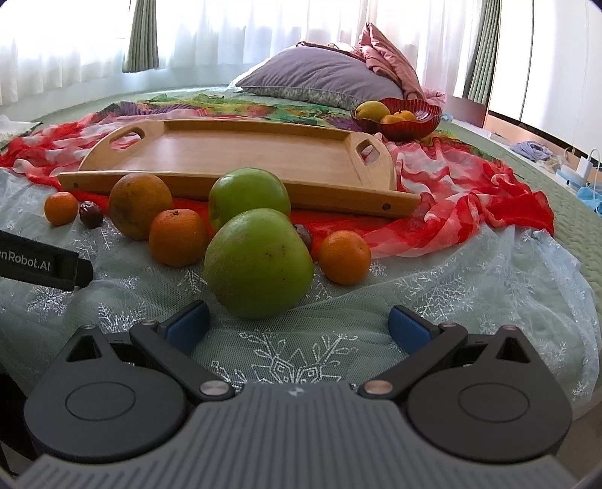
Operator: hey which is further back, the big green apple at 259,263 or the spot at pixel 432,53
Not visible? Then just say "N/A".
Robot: the spot at pixel 432,53
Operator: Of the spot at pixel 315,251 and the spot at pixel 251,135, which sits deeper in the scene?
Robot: the spot at pixel 251,135
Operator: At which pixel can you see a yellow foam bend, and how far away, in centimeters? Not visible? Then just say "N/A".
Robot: N/A
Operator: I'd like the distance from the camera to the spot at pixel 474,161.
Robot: approximately 45.0 centimetres
